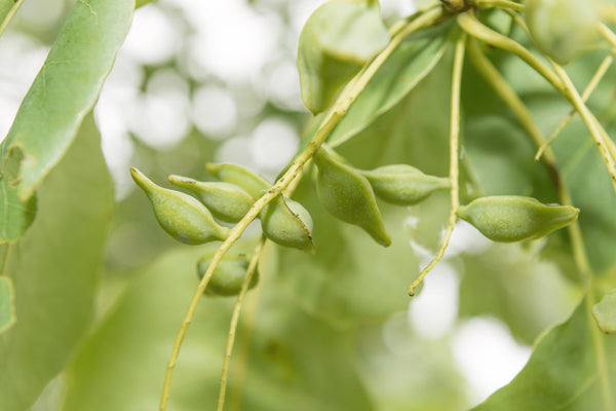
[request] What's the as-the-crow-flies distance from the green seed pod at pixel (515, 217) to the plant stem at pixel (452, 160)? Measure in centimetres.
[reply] 2.3 centimetres
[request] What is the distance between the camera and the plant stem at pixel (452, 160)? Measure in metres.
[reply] 0.247 metres
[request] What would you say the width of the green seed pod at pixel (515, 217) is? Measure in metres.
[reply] 0.011 metres
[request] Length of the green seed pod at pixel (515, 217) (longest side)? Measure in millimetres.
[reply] 29 millimetres
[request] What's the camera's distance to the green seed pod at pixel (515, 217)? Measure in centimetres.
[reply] 23.5 centimetres
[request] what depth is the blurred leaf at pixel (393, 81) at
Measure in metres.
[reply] 0.279 metres
